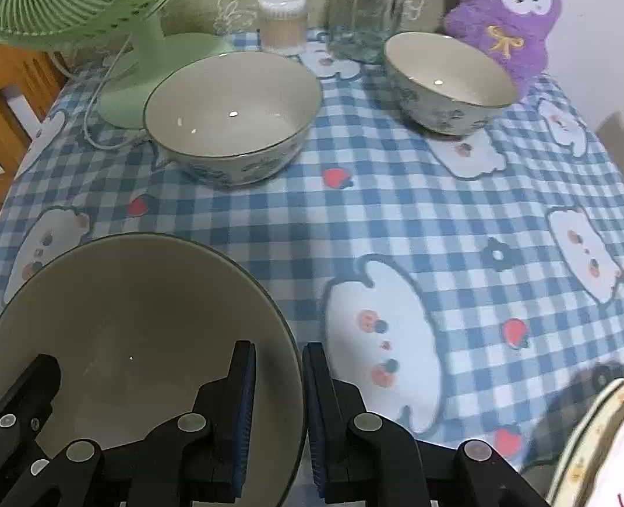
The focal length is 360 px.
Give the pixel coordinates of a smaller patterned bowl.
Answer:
[450,91]

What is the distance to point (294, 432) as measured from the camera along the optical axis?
105 millimetres

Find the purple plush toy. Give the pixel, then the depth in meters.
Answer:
(505, 7), 0.289 meters

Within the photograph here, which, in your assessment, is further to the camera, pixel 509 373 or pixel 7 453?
pixel 509 373

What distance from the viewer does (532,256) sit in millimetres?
258

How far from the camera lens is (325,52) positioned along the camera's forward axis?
0.383 metres

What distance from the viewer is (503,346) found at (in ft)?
0.729

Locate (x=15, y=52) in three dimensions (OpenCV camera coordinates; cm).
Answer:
(-38.4, -27.6, 29.7)

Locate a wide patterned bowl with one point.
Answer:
(232, 119)

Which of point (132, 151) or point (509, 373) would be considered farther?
point (132, 151)

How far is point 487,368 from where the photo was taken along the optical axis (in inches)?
8.46

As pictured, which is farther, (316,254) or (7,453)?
(316,254)

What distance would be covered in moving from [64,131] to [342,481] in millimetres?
411

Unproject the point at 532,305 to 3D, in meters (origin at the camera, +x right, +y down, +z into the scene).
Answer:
(0.171, 0.038, 0.238)

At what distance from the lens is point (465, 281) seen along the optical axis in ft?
0.805

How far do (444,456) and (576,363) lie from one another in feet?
0.750

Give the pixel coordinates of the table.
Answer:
(481,224)

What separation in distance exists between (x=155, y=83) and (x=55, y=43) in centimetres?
12.8

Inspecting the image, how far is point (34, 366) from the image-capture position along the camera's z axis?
0.363 feet

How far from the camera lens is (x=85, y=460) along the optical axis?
2.30 inches

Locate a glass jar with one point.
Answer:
(370, 3)

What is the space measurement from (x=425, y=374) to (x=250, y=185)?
0.621 feet
